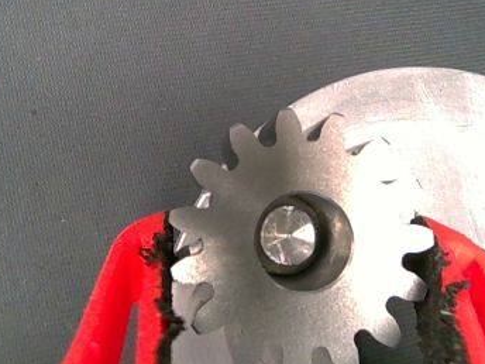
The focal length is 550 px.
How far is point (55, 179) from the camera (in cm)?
12.5
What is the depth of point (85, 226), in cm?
12.4
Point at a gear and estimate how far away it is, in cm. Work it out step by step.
Location: (301, 229)
Edges: (210, 291), (403, 197)
Apparent span = √((403 − 210)² + (291 − 197)²) = 215 px
Real span ≈ 3.3 cm
Depth = focal length × real span ÷ apparent span = 550 × 3.3 ÷ 215 = 8.4 cm
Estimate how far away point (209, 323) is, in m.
0.082
